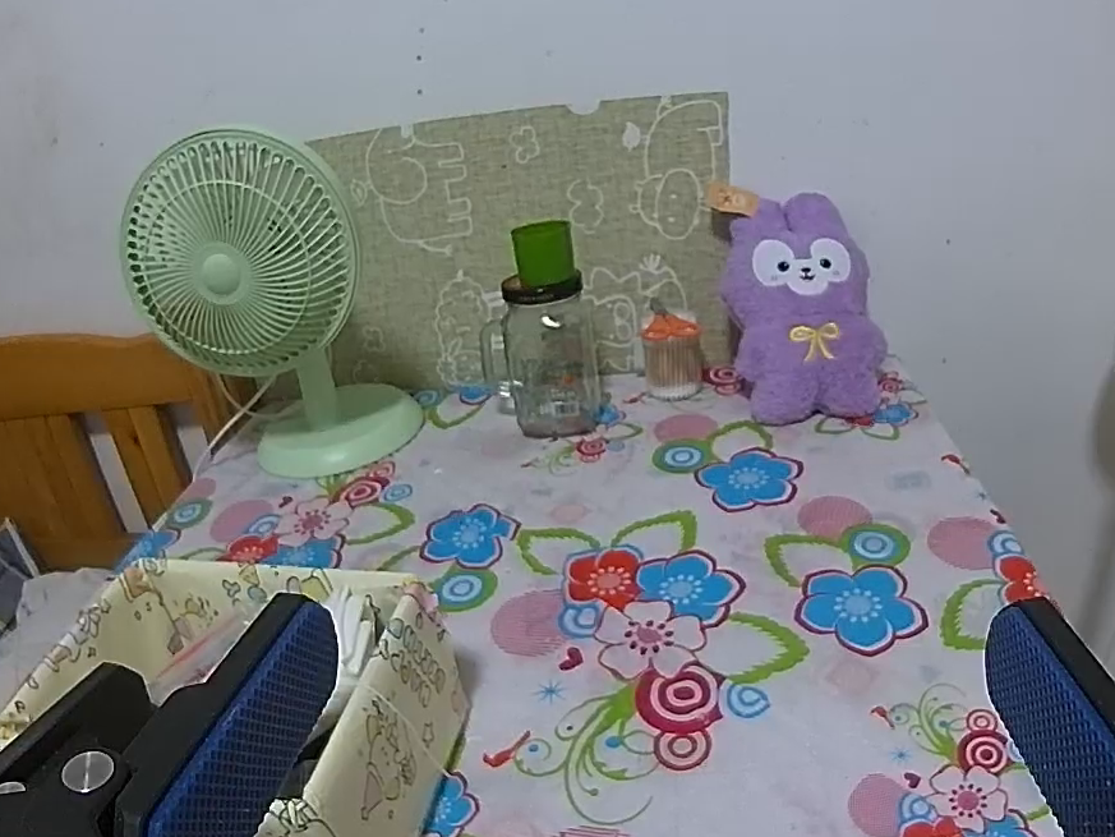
<question>Direction check: does moving the green fan to the purple plush bunny mean going left or right in the image?
Options: right | left</question>
<answer>right</answer>
<question>Would you say the purple plush bunny is wider than 230 mm?
Options: Yes | No</question>
<answer>No</answer>
